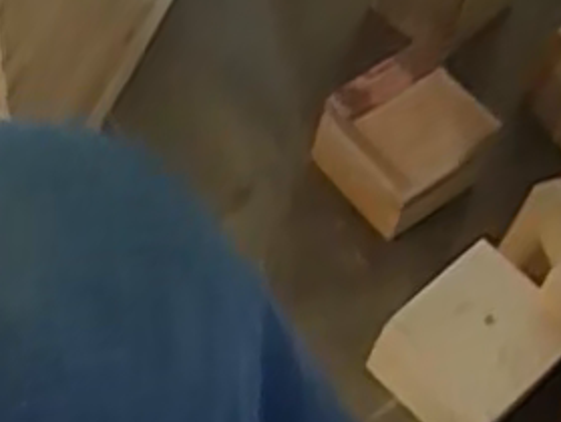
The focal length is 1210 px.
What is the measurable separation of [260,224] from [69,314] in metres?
0.714

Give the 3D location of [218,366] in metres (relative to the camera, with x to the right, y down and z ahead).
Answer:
(-0.016, 0.040, 0.311)

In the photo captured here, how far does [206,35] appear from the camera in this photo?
1238 millimetres

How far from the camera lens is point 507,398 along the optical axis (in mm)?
812

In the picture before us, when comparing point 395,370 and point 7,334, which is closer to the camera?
point 7,334

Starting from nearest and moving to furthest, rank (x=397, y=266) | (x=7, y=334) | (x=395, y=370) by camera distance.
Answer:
(x=7, y=334) < (x=395, y=370) < (x=397, y=266)

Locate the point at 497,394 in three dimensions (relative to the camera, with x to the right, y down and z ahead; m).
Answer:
(0.145, 0.123, 0.814)

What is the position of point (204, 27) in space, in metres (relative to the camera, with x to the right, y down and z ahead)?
(-0.077, -0.184, 1.233)

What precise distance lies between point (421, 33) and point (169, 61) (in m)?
0.276

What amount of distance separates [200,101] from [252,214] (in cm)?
30.3

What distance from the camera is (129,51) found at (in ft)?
2.913

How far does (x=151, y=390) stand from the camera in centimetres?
28.9

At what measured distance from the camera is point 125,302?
291 millimetres

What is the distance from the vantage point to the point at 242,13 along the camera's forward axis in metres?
1.238

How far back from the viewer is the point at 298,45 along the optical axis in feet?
4.188

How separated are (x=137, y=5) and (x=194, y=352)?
23.92 inches

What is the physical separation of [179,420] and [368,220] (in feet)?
2.191

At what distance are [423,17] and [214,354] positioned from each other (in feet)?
2.675

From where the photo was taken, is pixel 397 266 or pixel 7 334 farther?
pixel 397 266

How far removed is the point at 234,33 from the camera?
1.247 meters

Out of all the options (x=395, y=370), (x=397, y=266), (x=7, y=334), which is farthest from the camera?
(x=397, y=266)

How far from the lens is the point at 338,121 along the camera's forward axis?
95.0cm
